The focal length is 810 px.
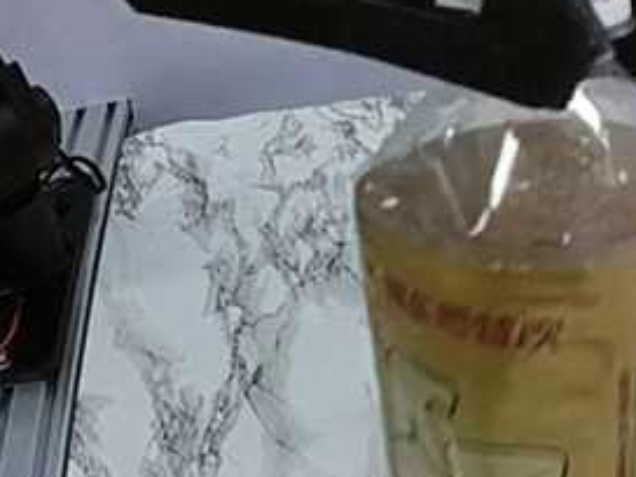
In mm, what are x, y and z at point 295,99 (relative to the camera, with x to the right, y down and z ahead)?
(-20, -124, 716)

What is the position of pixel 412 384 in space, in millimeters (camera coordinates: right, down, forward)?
(16, 25, 134)

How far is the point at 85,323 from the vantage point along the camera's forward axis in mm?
491

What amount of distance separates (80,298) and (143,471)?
152 mm

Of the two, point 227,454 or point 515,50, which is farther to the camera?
point 227,454

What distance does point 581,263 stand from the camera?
114 millimetres

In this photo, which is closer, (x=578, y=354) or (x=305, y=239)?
(x=578, y=354)

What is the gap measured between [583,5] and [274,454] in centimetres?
33.3

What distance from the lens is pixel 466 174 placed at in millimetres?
122

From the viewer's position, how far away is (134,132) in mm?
703

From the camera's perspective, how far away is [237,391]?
43.0 cm

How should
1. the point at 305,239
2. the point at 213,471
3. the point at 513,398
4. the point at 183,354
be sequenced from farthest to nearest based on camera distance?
the point at 305,239, the point at 183,354, the point at 213,471, the point at 513,398

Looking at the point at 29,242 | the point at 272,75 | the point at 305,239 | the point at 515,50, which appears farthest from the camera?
the point at 272,75

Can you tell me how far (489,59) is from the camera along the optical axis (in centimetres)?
10.8

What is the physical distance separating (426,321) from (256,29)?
5.3cm

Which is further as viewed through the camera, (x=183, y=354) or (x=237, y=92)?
(x=237, y=92)

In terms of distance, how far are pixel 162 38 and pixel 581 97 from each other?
599 mm

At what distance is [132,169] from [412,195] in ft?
1.709

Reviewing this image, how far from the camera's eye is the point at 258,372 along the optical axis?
440mm

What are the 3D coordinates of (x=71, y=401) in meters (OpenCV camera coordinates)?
(-0.143, 0.091, 0.443)

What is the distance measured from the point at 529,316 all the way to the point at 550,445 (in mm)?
26

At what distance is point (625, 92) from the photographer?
0.124 meters

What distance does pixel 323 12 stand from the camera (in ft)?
0.387
